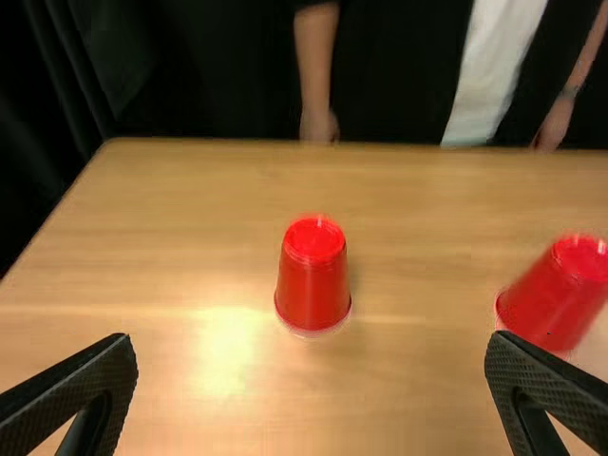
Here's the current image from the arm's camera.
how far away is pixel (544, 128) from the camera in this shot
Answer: 67.8cm or so.
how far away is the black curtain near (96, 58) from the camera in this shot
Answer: 63.5cm or so.
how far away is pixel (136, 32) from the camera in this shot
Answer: 60.9cm or so.
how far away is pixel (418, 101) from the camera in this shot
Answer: 65.9cm or so.
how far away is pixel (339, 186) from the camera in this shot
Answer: 59.5cm or so.
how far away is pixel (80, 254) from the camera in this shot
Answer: 49.5cm or so.
